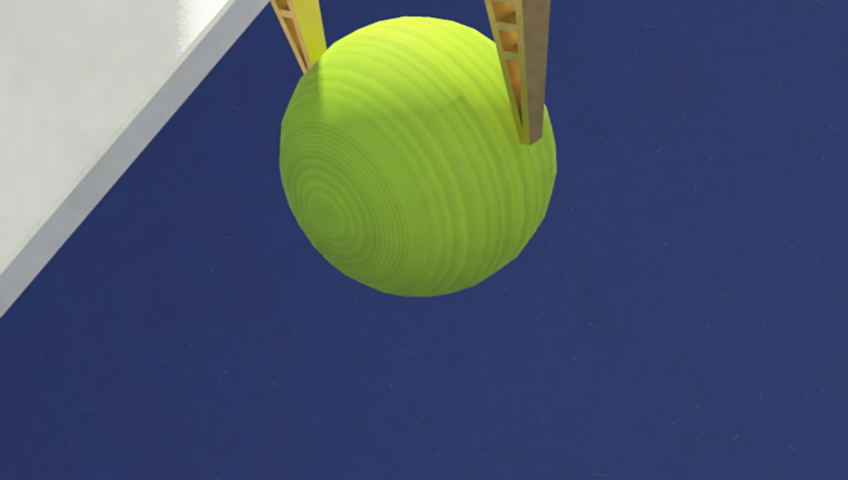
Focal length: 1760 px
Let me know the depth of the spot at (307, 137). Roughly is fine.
50 cm
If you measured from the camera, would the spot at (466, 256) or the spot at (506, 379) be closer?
the spot at (466, 256)
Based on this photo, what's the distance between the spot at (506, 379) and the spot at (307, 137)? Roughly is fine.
94 cm
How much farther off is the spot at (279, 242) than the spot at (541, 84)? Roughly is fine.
100 cm
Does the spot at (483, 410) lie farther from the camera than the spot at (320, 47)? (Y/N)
Y
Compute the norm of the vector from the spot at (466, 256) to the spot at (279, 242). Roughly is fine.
99 cm
